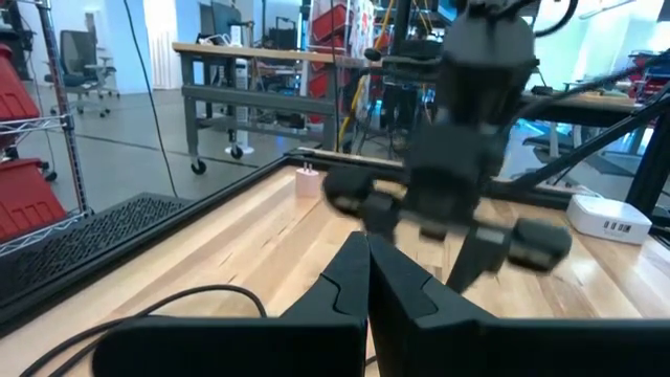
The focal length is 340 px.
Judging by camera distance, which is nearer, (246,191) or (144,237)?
(144,237)

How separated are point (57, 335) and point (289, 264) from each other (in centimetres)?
23.1

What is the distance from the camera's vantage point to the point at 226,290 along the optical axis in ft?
1.216

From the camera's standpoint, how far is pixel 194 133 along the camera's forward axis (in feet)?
8.717

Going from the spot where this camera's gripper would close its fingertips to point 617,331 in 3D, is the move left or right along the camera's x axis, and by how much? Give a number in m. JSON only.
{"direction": "right", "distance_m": 0.019}

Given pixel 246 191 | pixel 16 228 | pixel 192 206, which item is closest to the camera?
pixel 192 206

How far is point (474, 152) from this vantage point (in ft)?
0.781

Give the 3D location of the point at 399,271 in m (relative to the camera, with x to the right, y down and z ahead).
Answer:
(0.014, 0.018, 0.077)

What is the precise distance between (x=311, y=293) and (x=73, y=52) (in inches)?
178.18

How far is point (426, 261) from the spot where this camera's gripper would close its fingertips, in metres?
0.353

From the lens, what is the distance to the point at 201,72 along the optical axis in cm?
249.7

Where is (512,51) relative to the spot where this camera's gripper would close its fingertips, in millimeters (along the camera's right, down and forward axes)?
(106, -112, 114)

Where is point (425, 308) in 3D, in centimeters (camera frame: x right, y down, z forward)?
(1.6, 2.1, 6.1)

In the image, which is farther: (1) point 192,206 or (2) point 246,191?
(2) point 246,191

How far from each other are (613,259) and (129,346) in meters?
0.632

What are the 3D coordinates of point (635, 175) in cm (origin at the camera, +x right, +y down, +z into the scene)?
(56.6, -3.1, 63.6)

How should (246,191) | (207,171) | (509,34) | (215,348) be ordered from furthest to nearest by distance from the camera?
(207,171)
(246,191)
(509,34)
(215,348)

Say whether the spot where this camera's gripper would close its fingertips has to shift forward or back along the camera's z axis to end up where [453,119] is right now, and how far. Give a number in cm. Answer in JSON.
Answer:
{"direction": "forward", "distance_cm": 14.3}

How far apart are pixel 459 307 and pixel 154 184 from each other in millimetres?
2458

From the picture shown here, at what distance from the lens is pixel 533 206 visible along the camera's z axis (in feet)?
2.137

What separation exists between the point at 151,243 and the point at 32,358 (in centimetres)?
17.8

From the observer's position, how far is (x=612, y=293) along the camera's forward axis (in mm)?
419

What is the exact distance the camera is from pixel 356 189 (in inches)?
11.37

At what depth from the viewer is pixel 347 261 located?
82 millimetres

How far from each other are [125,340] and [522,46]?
0.872 ft

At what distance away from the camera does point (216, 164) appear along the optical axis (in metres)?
2.607

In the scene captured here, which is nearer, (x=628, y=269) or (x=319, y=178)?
(x=628, y=269)
